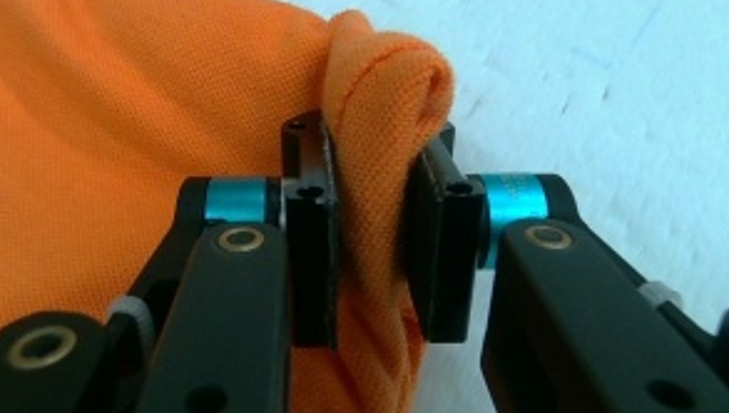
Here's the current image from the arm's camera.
proximity winner the point at (357, 205) vs the point at (468, 38): point at (357, 205)
viewer distance to the point at (347, 93) (mm): 98
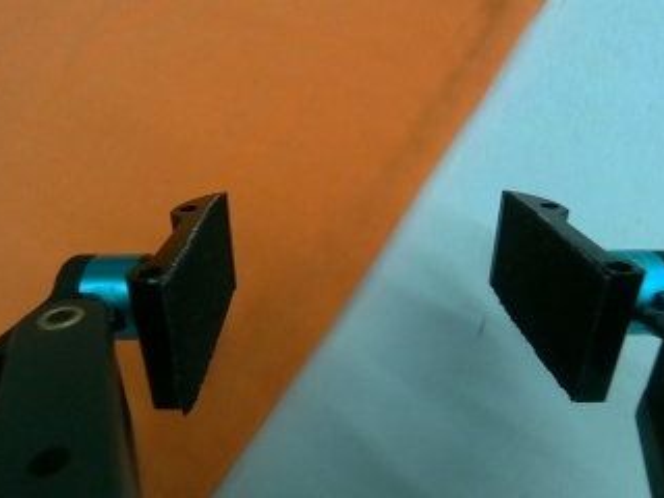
proximity winner the point at (77, 208) vs the point at (295, 349): point at (295, 349)
viewer distance to the point at (424, 65) (mm): 156
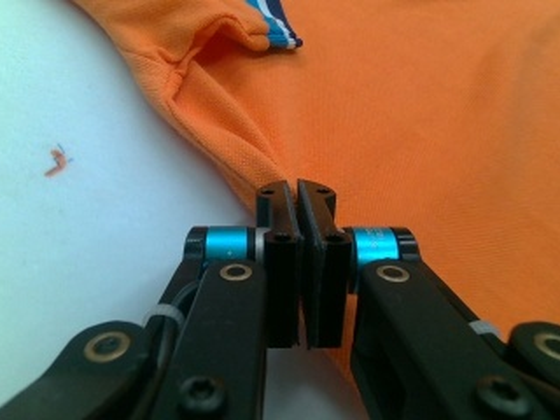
proximity winner the point at (518, 156) vs the point at (354, 403): point at (354, 403)
viewer distance to the point at (280, 331) (mm): 84
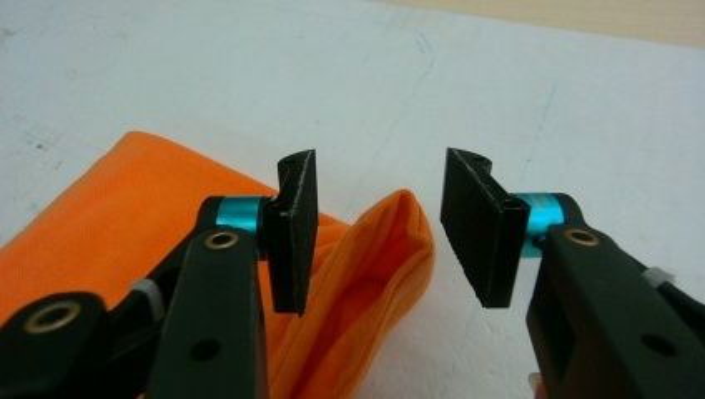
proximity winner the point at (471, 231) vs the point at (449, 20): point at (471, 231)
viewer distance to the point at (529, 165) (mm): 175
